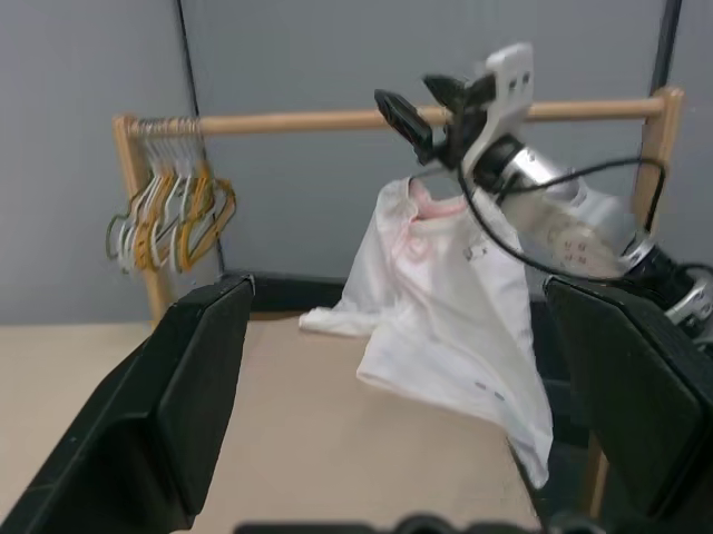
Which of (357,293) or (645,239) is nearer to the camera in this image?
(645,239)

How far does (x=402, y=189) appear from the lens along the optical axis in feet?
2.226

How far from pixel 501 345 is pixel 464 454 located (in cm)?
16.3

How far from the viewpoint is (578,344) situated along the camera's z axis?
92 mm

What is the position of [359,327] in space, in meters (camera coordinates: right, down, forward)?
(0.010, 0.091, 0.663)

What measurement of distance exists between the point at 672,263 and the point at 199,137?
1.942 ft

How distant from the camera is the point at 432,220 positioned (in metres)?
0.645

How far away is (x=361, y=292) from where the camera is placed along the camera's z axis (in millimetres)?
713

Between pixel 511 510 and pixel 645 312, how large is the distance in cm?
35.0

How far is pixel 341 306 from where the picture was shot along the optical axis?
2.371 feet

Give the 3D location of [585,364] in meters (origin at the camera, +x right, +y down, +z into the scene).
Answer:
(0.048, 0.020, 0.089)

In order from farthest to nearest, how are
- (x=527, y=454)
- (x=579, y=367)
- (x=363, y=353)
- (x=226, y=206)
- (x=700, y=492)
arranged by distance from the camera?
(x=226, y=206), (x=363, y=353), (x=527, y=454), (x=579, y=367), (x=700, y=492)

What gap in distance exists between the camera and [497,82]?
33.5cm

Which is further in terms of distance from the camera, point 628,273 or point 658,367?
point 628,273

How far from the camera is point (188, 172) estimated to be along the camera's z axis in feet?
2.139

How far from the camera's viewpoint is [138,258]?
0.570m

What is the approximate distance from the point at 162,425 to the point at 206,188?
0.647 m
